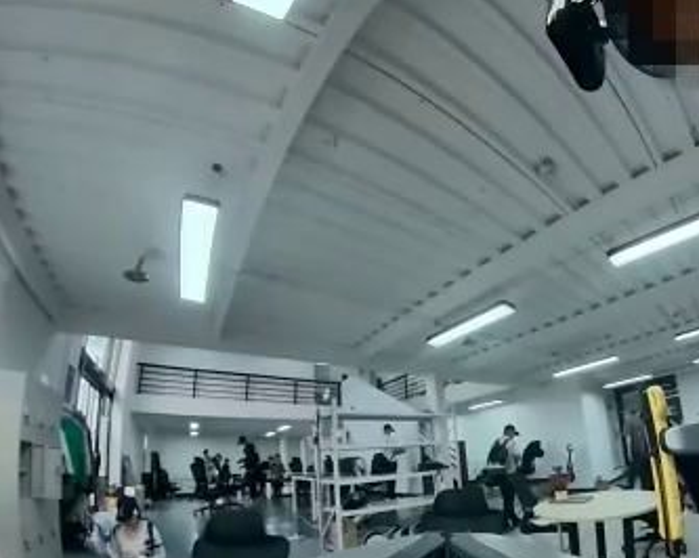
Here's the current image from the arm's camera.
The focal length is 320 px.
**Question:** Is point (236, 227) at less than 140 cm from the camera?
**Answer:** Nope.

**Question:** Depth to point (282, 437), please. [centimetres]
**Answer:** About 627.5 cm from the camera.

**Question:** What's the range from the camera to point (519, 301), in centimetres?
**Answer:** 326.7 cm from the camera.

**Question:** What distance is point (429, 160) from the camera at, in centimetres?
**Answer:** The depth is 193.2 cm.

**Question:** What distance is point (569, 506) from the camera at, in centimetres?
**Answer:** Roughly 151.0 cm.

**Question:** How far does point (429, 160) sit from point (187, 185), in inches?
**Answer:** Roughly 59.6 in.

